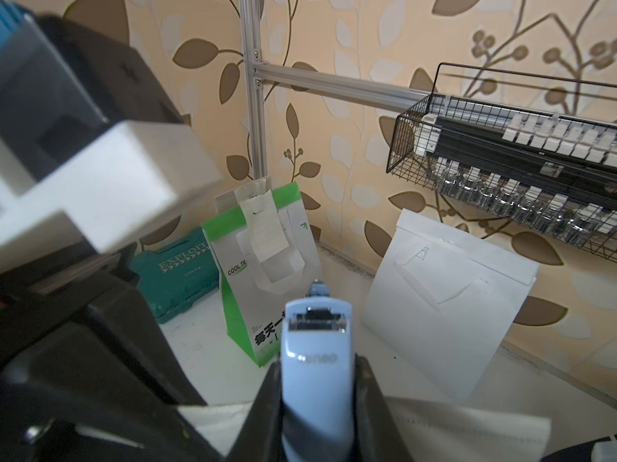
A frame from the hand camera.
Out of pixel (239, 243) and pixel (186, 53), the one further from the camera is pixel (186, 53).
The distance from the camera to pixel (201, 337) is fifty-six centimetres.
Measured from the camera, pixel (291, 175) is seventy-five centimetres away.
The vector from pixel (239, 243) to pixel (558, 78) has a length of fifty-two centimetres.
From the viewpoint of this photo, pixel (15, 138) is seven centimetres away.
